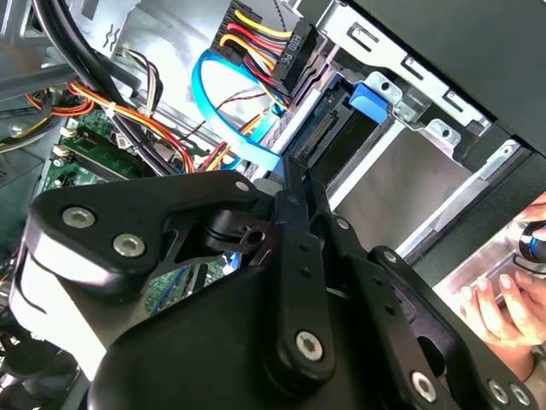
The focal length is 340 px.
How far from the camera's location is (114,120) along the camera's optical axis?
223 millimetres

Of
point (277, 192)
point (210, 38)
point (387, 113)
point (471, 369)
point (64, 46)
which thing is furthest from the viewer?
point (210, 38)

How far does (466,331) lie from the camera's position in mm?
93

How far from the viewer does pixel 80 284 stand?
0.225 feet

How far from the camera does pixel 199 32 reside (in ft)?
0.899

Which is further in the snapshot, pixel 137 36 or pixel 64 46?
pixel 137 36

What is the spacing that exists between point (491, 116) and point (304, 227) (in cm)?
9.2

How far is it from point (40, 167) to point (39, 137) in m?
0.036

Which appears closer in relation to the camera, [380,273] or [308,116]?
[380,273]

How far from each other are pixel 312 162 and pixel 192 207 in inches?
3.36

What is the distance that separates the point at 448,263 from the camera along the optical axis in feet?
0.536

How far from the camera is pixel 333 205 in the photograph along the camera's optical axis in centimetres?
17.3

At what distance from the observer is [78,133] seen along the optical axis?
0.289 meters

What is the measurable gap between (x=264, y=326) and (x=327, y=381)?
0.017 meters

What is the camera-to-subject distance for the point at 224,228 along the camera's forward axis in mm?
108

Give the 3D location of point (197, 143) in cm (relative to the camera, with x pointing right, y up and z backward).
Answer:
(-7.1, 5.7, -31.9)

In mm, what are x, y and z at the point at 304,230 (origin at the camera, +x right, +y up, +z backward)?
(10, -8, -104)

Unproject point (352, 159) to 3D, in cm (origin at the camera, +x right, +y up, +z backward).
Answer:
(3.9, 2.1, -16.3)

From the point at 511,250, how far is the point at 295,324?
0.393 m

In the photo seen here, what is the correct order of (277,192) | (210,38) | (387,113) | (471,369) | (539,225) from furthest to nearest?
(539,225) > (210,38) > (387,113) > (277,192) > (471,369)

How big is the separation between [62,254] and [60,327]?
0.018 meters

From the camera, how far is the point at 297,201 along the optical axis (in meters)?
0.120
